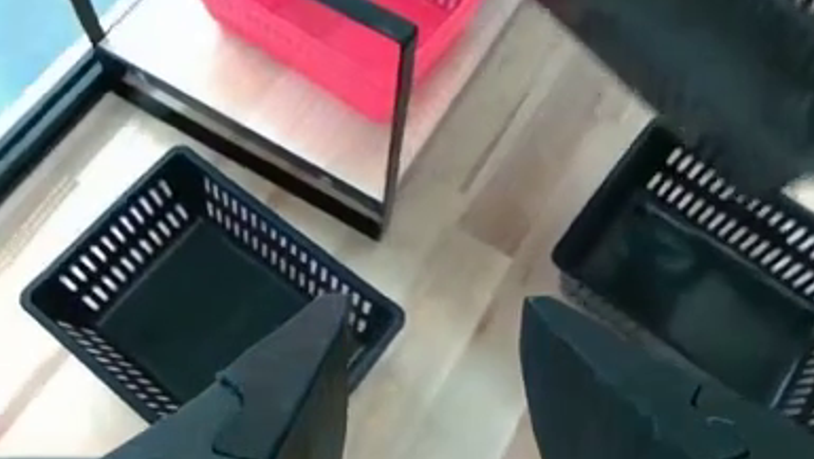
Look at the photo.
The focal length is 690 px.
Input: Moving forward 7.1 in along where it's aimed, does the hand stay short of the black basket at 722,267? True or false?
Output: true
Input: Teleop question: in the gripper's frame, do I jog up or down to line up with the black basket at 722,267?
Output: down
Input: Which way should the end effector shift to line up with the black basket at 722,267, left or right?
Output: right
